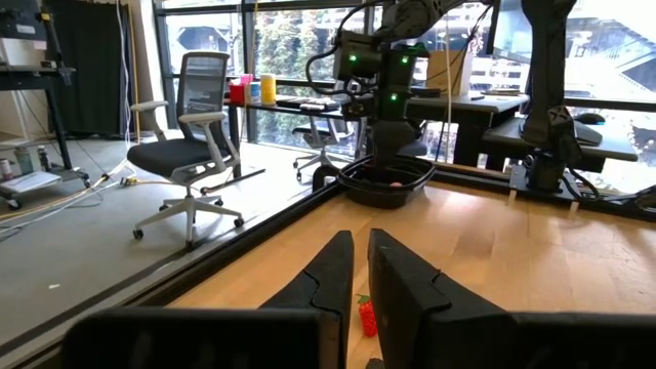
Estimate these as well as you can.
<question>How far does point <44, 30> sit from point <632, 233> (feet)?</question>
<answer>~10.3 feet</answer>
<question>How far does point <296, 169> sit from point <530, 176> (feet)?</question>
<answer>~8.6 feet</answer>
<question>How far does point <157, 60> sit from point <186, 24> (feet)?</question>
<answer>~1.7 feet</answer>
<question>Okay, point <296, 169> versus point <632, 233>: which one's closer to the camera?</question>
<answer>point <632, 233></answer>
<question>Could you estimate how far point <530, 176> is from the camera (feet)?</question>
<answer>~2.2 feet</answer>
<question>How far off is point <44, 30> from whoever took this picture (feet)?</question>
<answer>~7.2 feet</answer>
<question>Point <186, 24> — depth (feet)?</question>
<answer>~11.8 feet</answer>
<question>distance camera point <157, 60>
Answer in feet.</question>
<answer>~12.0 feet</answer>
